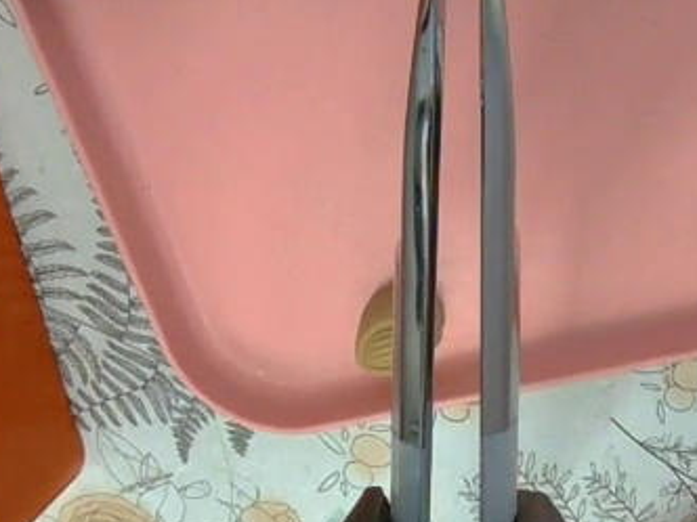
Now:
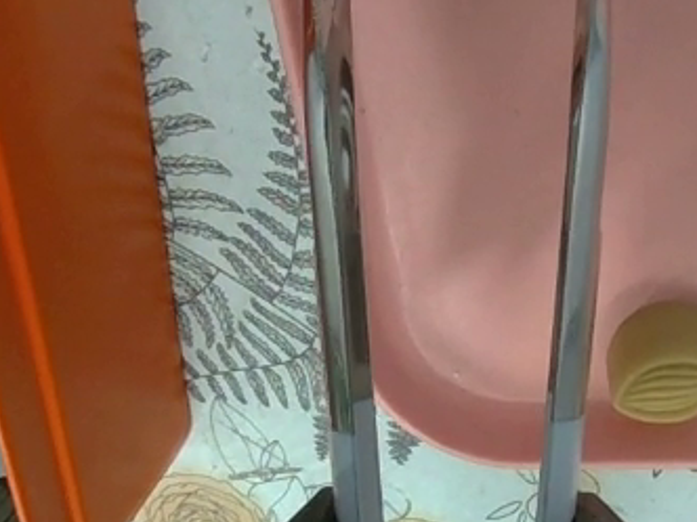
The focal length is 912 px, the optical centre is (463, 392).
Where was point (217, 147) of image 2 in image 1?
[62, 231]
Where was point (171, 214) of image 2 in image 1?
[39, 286]
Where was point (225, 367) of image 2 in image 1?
[100, 399]
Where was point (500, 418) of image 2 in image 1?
[297, 400]
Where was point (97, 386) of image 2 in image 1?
out of view
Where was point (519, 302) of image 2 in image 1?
[289, 307]
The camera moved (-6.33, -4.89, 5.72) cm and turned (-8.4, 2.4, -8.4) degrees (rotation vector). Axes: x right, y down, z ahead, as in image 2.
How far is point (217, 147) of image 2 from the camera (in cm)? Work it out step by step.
In image 1: (62, 231)
Lens distortion: small
Without the rotation = (62, 231) rotated by (8.4, -2.4, 8.4) degrees = (37, 20)
Parallax in x = 37 - 217 = -180 px
Pixels from centre = 37 - 463 = -426 px
Depth = (focal length * move right - pixels from centre * move ahead) / parallax = (912 * (-6.33) - (-426) * 5.72) / (-180) = (-5772.96 - (-2436.72)) / (-180) = -3336.24 / (-180) = 18.5 cm
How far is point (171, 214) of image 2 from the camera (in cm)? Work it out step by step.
In image 1: (39, 286)
Lens distortion: small
Without the rotation = (39, 286) rotated by (8.4, -2.4, 8.4) degrees = (8, 76)
Parallax in x = 8 - 171 = -163 px
Pixels from centre = 8 - 463 = -455 px
Depth = (focal length * move right - pixels from centre * move ahead) / parallax = (912 * (-6.33) - (-455) * 5.72) / (-163) = (-5772.96 - (-2602.6)) / (-163) = -3170.36 / (-163) = 19.5 cm
